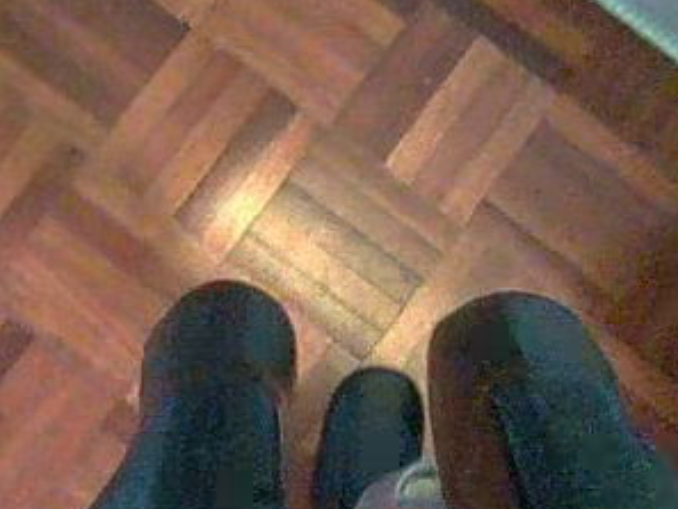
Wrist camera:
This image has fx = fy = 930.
| range to the surface at 218,60 | 0.673 m |
| the parquet floor at 19,85 observed depth | 0.658 m |
| deeper object, the surface at 277,485 vs the surface at 503,322 | the surface at 503,322 |
| the surface at 218,60–the parquet floor at 19,85 distance | 0.144 m |
| the surface at 65,393 rearward offset from the surface at 227,414 | 0.557 m |
| the surface at 42,236 camera depth | 0.647 m |
| the surface at 151,53 depth value | 0.669 m |
| estimated 3D distance, the surface at 151,53 to the surface at 227,414 | 0.626 m |
